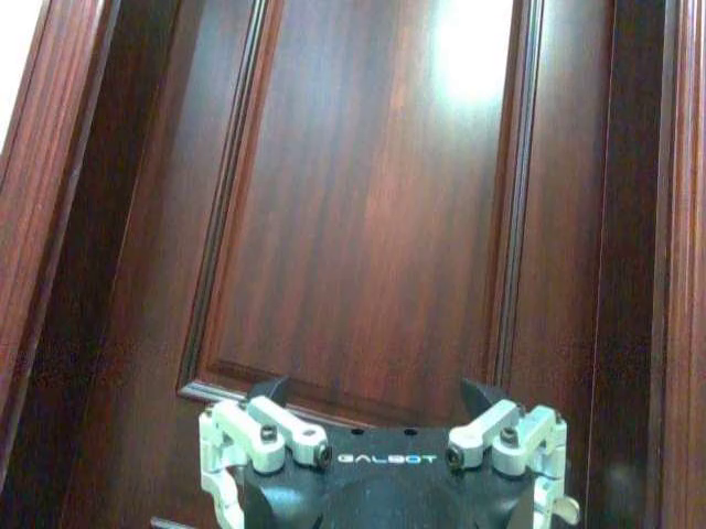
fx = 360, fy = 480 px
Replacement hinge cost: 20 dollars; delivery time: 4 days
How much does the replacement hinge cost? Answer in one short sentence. The replacement hinge costs 20 dollars.
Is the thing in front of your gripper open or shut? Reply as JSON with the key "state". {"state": "shut"}
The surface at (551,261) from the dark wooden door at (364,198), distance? I get 26.9 cm.
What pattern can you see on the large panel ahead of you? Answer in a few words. Streaky wood grain
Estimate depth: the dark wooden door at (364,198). Roughly 51.5 cm.
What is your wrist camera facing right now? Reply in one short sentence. It is facing a dark, reddish-brown wooden door set in a frame.
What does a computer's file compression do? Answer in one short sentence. It encodes data so that it takes up less storage space.
